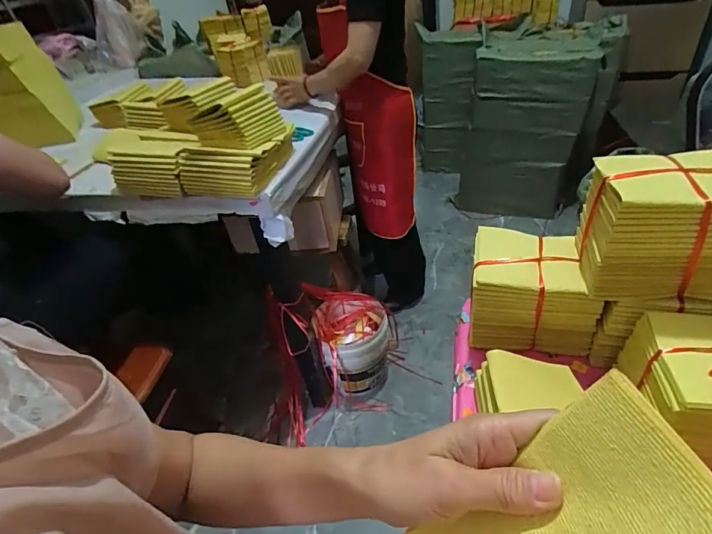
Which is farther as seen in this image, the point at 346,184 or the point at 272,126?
the point at 346,184

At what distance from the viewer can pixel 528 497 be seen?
20.0 centimetres

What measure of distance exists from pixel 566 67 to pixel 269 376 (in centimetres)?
161.5

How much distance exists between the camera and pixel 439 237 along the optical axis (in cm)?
203.4

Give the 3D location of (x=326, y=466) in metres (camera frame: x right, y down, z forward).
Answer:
(-0.017, 0.126, 0.262)

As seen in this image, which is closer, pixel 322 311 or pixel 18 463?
pixel 18 463

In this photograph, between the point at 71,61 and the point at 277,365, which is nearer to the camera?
the point at 277,365

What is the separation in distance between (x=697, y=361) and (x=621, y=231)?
0.148 metres

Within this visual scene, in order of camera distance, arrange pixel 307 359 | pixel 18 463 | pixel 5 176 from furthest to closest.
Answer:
1. pixel 307 359
2. pixel 5 176
3. pixel 18 463

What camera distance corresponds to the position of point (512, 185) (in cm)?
203.2

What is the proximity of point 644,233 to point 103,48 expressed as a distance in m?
2.159

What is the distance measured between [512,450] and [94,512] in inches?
8.48

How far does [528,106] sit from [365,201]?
0.866 meters

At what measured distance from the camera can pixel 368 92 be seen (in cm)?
129.8

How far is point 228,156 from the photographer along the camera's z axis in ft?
2.875

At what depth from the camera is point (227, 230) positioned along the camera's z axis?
3.894 feet

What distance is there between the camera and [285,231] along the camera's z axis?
965 millimetres

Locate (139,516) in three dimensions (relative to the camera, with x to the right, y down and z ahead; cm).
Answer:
(-11.8, 13.7, 24.1)

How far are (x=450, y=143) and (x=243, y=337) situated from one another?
5.341ft

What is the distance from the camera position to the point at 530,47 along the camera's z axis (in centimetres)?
183.2

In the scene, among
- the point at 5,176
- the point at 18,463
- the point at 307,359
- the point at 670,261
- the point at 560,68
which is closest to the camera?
the point at 18,463

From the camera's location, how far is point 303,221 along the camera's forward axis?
3.977 ft

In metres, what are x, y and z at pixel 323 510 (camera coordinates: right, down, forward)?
(-0.020, 0.163, 0.278)
